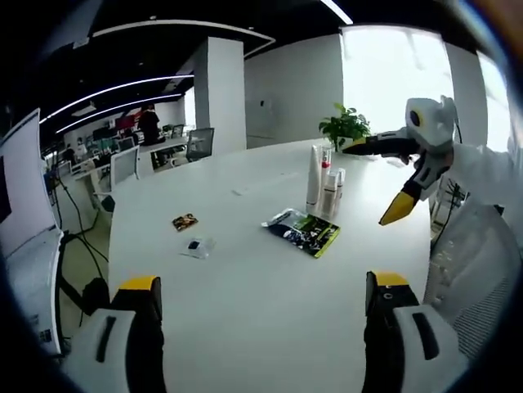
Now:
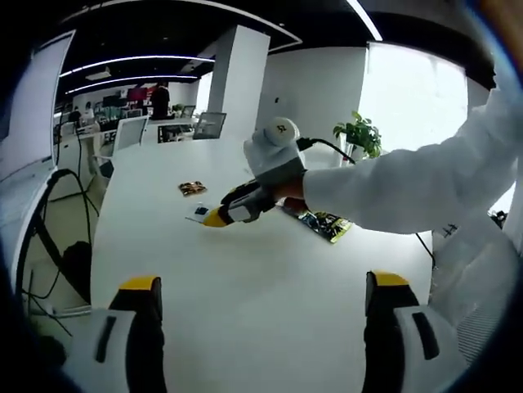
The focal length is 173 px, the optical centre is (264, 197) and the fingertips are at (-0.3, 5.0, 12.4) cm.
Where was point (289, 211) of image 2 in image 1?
[276, 231]
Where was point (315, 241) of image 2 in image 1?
[301, 258]
